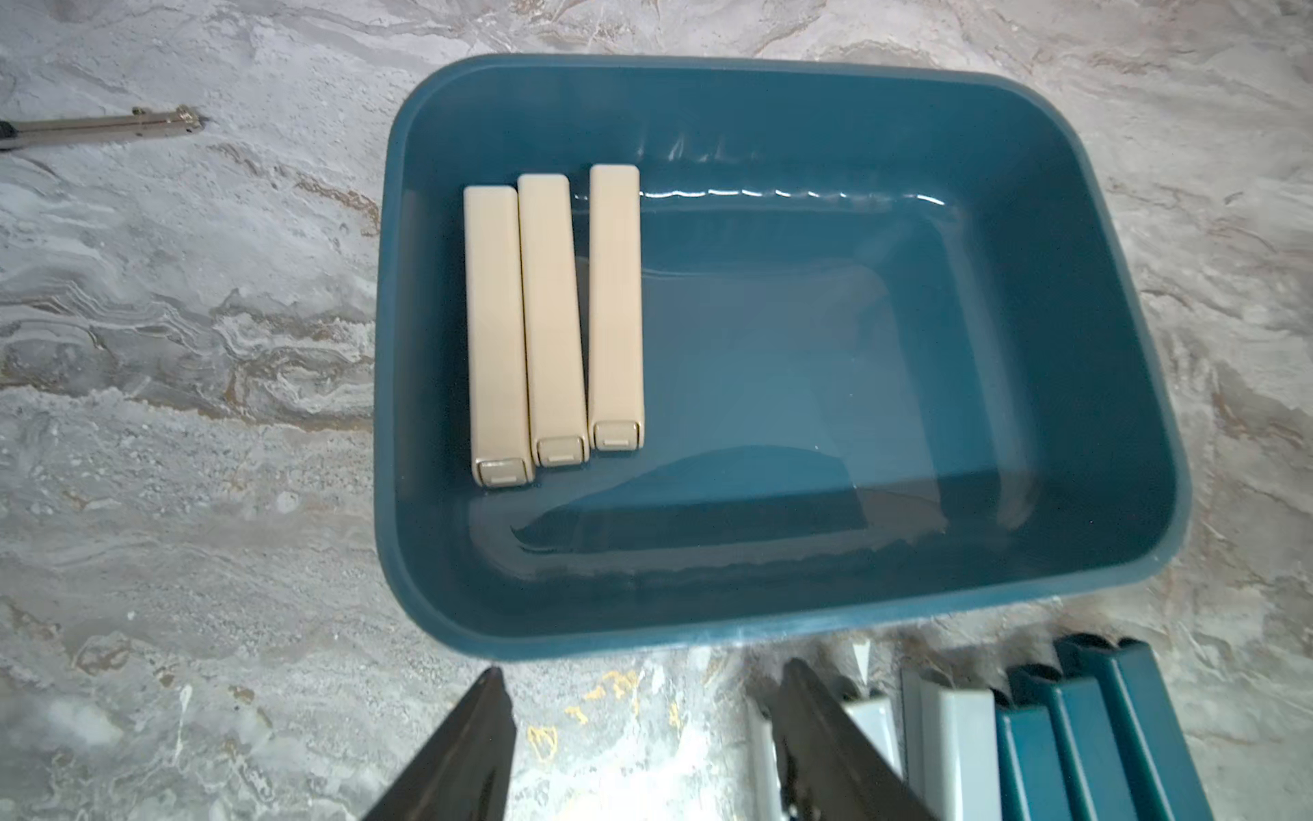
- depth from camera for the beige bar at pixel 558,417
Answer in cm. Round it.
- 22 cm
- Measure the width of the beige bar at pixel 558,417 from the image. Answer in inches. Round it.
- 1 in
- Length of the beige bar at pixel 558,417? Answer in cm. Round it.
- 14 cm
